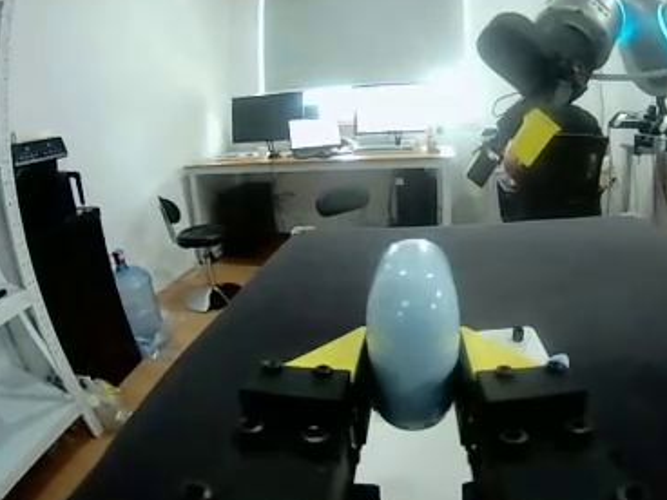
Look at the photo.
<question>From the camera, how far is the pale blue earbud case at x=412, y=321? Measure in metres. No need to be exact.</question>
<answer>0.1 m</answer>
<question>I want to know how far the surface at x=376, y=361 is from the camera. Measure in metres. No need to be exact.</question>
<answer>0.1 m</answer>
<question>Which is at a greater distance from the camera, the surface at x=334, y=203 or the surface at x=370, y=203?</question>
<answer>the surface at x=370, y=203</answer>
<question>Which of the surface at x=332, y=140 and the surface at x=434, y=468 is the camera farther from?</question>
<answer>the surface at x=332, y=140</answer>
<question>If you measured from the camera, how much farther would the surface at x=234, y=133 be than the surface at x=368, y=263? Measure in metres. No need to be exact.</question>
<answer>2.0 m</answer>
